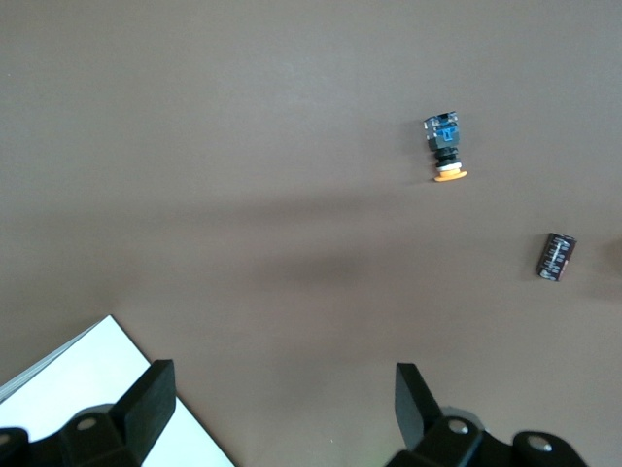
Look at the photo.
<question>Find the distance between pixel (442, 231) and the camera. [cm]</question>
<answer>51.6 cm</answer>
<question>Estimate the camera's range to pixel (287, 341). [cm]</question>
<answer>55.8 cm</answer>
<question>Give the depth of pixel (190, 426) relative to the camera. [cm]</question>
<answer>56.4 cm</answer>
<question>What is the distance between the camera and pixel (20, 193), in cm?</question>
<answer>50.3 cm</answer>
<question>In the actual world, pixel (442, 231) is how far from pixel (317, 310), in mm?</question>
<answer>209 mm</answer>
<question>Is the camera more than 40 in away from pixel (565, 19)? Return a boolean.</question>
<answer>false</answer>
